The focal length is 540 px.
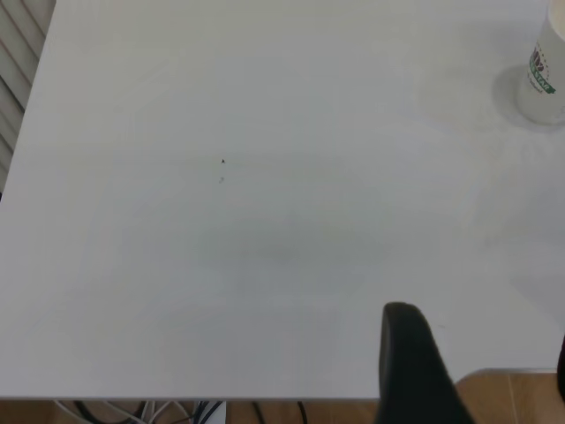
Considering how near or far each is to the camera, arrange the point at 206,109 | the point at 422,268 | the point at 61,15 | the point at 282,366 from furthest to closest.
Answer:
the point at 61,15, the point at 206,109, the point at 422,268, the point at 282,366

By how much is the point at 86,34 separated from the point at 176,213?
0.873ft

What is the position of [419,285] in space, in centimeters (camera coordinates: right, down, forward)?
(11.8, 6.1, 48.9)

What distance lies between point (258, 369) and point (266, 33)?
15.22 inches

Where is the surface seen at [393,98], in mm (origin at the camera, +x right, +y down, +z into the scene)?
(114, -130, 588)

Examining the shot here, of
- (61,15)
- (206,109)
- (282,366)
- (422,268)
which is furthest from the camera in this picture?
(61,15)

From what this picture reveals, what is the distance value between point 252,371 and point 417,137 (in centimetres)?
29.0

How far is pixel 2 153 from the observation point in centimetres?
66.8

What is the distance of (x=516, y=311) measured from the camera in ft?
1.568

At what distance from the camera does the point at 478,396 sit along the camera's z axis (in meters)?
1.214

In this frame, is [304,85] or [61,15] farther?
[61,15]

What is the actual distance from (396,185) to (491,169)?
9.8 cm

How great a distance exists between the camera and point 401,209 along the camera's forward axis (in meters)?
0.525

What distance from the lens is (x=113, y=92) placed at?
1.948 feet

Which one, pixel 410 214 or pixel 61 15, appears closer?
pixel 410 214

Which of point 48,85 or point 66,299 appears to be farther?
point 48,85

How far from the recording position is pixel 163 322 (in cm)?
47.5

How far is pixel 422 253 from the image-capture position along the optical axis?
19.81 inches

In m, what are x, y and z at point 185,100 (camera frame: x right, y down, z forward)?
(-0.111, -0.128, 0.588)

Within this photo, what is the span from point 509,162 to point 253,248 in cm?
27.3

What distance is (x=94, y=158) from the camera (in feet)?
1.819

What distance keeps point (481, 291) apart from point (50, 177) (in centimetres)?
42.7

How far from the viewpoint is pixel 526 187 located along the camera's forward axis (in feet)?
1.756
